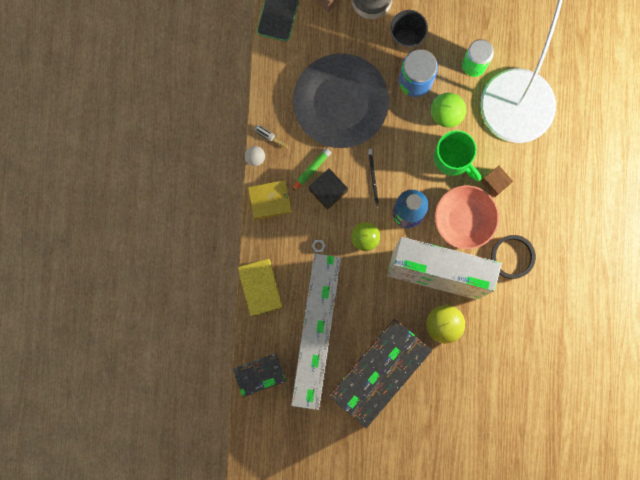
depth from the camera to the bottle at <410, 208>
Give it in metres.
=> approx. 2.8 m
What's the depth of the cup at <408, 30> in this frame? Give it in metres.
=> approx. 3.0 m
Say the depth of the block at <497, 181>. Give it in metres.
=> approx. 2.9 m
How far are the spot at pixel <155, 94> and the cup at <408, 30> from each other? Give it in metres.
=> approx. 1.0 m
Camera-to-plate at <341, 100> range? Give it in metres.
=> approx. 3.0 m
